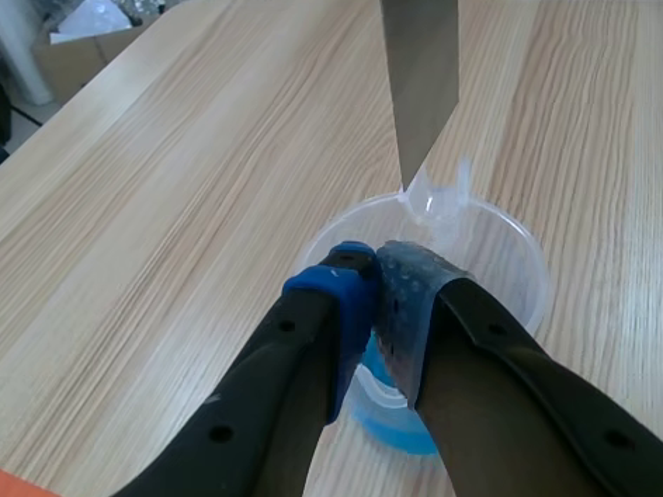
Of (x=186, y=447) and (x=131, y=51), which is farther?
(x=131, y=51)

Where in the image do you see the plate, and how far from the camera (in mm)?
[419, 41], 154 mm

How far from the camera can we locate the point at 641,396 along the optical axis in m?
0.253

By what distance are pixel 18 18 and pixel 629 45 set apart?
7.118 feet

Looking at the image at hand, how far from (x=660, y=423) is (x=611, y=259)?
0.098 m

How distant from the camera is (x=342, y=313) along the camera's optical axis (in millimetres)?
96

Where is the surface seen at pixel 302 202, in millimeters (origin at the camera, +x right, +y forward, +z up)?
(-20, 380, 31)

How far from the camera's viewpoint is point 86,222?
15.76 inches

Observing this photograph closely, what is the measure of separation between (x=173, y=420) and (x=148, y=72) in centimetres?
38.6

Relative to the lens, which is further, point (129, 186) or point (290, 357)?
point (129, 186)

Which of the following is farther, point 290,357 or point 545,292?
point 545,292

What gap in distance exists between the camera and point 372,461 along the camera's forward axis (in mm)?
250

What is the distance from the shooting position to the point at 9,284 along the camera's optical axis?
367 millimetres

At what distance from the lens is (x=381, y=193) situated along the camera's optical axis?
1.231 feet

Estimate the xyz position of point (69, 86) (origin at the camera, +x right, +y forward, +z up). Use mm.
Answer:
(-953, 2009, 590)

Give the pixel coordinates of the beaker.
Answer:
(507, 243)

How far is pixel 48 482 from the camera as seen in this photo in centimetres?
26.4

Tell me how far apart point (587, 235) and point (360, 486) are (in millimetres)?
195

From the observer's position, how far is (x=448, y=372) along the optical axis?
91mm
